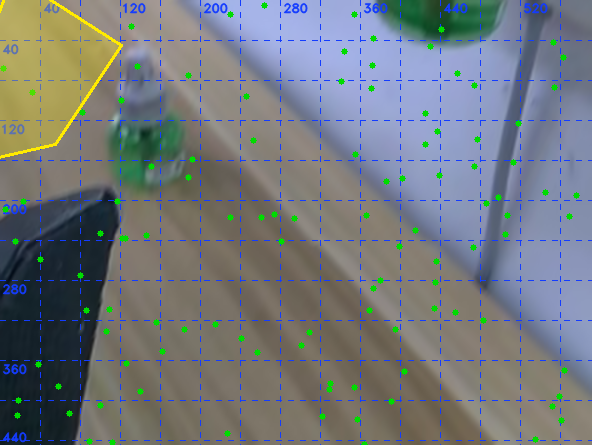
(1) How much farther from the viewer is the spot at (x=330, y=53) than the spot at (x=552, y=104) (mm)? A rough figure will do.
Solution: 161 millimetres
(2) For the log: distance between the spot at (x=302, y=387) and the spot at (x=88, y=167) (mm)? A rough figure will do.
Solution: 193 millimetres
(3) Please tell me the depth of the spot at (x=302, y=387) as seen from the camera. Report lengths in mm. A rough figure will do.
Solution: 355 millimetres
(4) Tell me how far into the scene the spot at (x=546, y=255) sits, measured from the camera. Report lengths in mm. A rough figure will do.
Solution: 389 millimetres
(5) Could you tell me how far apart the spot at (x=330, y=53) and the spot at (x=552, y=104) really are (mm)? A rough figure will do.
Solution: 193 millimetres
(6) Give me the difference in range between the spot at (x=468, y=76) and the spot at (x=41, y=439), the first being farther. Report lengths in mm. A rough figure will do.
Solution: 312 millimetres
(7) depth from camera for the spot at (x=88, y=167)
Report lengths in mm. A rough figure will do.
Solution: 463 millimetres
